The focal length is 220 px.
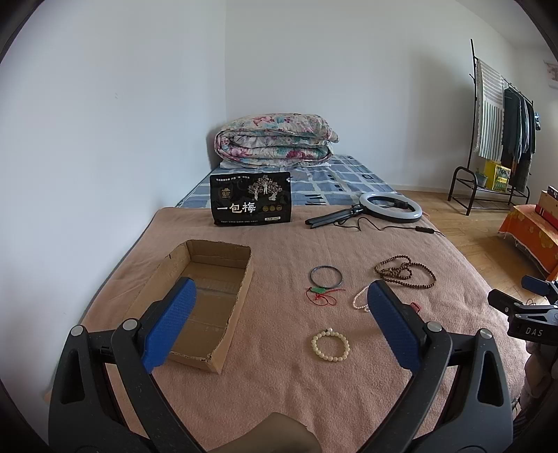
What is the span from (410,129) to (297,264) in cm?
179.8

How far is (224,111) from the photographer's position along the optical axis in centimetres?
145.9

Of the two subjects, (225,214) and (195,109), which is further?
(195,109)

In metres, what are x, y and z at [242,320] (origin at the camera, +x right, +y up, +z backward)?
(-0.063, -0.173, -0.335)

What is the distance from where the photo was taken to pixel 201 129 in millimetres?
1059

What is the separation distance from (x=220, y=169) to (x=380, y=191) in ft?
3.00

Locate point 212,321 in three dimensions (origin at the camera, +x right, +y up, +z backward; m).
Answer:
(-0.114, -0.173, -0.324)

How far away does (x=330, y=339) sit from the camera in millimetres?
298

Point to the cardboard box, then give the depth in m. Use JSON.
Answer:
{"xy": [240, 296], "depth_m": 0.329}

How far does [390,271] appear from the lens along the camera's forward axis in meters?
0.42

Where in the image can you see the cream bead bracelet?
(330, 345)

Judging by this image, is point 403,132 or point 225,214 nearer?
point 225,214

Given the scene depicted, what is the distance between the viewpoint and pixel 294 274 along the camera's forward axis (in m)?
0.44

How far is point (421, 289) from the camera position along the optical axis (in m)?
0.37

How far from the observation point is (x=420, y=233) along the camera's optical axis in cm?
56.3

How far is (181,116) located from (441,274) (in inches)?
42.90

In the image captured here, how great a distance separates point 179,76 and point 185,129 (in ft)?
0.85

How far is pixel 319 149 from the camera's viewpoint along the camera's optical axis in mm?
1234
